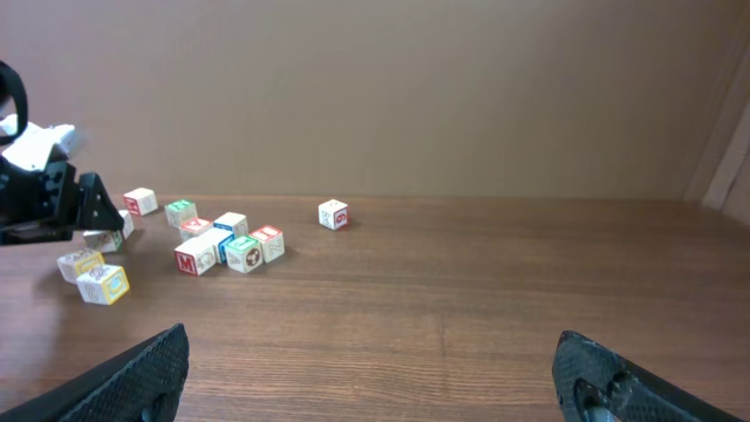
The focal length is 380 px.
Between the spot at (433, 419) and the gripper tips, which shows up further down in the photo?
The spot at (433, 419)
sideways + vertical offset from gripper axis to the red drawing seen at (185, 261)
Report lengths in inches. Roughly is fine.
8 inches to the left, 6 inches down
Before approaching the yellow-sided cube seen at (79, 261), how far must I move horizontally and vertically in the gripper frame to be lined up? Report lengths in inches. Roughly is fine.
12 inches to the left, 6 inches down
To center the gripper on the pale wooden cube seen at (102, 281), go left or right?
Left
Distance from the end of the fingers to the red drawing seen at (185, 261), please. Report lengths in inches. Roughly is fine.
16 inches
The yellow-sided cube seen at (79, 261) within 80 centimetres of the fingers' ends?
Yep
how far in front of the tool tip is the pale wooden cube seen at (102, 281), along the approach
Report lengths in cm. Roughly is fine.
24 centimetres
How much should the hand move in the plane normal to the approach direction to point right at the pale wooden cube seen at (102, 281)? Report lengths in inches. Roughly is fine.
11 inches to the left, 6 inches down
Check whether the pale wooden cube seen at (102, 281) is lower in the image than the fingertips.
Nope
